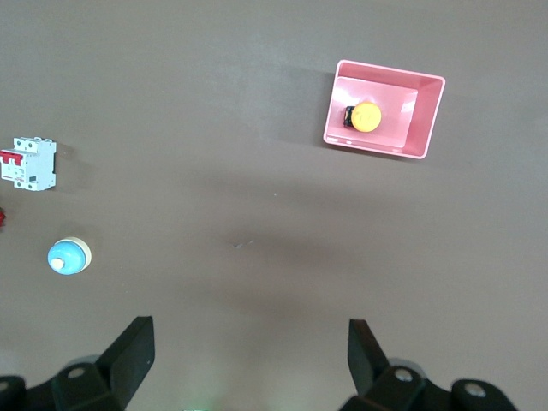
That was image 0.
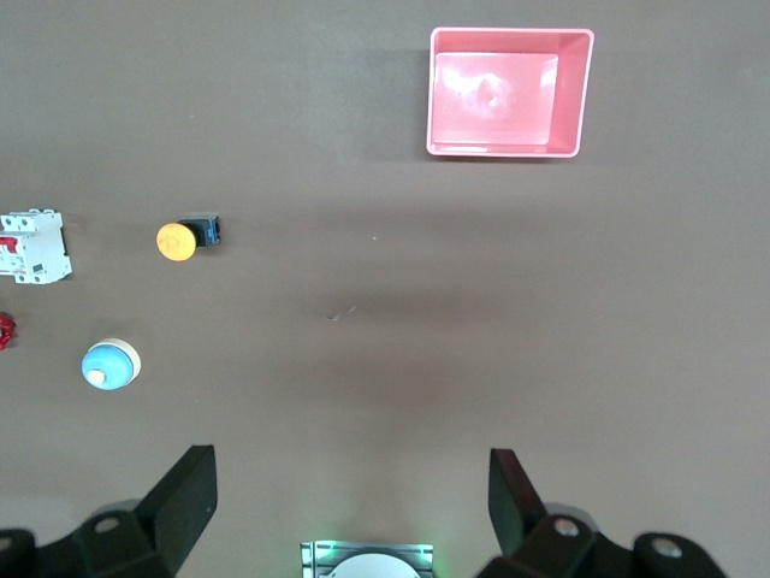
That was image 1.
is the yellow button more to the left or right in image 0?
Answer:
Right
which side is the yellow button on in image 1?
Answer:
Left
